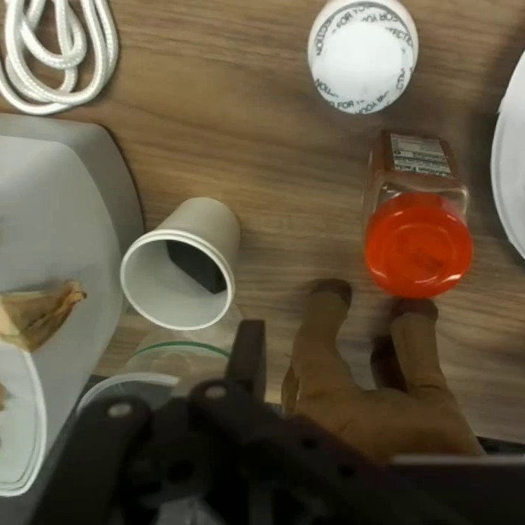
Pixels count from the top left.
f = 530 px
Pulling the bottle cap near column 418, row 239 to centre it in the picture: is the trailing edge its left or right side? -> Right.
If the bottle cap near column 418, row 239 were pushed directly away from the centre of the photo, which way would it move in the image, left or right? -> Right.
